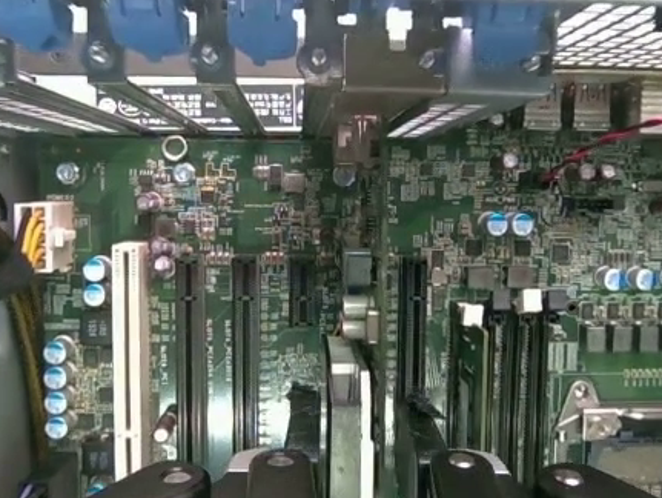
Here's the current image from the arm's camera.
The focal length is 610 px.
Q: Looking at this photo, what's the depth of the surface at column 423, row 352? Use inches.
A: Roughly 9.0 in from the viewpoint.
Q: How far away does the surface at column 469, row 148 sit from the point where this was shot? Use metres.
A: Maybe 0.225 m.
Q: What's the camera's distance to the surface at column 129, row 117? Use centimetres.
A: Close to 17.7 cm.
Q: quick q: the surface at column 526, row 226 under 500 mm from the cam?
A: Yes.
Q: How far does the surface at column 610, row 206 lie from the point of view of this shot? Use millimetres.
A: The camera is 221 mm from the surface at column 610, row 206.
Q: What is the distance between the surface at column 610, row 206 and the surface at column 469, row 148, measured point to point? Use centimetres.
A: 5.6 cm
